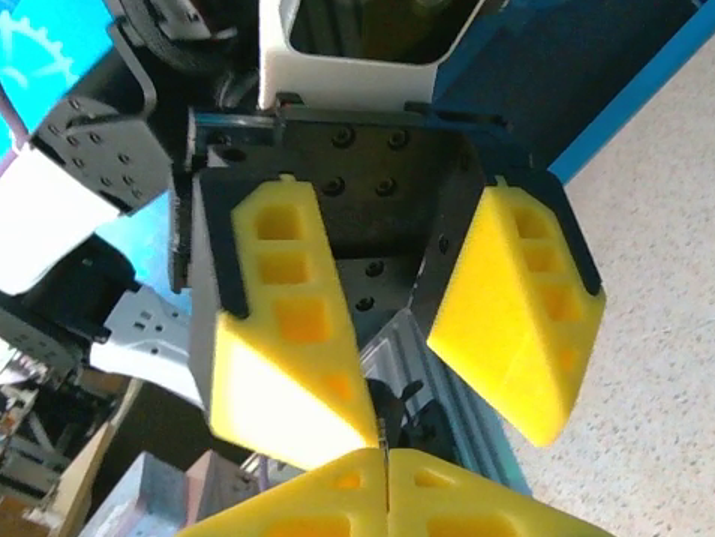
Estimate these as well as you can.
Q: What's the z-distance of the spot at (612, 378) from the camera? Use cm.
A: Looks like 47.6 cm.
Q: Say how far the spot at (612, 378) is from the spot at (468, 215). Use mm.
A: Close to 378 mm.
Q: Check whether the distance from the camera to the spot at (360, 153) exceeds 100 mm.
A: Yes.
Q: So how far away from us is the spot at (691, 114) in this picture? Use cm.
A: 58.4 cm or so.
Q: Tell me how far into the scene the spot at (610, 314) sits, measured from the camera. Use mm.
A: 518 mm from the camera.
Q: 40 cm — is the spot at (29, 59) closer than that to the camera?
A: No.
